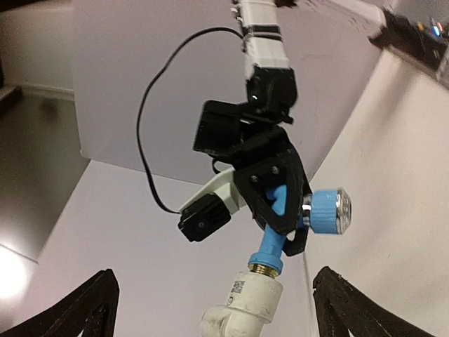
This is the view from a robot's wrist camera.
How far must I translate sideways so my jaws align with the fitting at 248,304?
1.8 cm to the right to line up with the fitting at 248,304.
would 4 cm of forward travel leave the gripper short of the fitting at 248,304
no
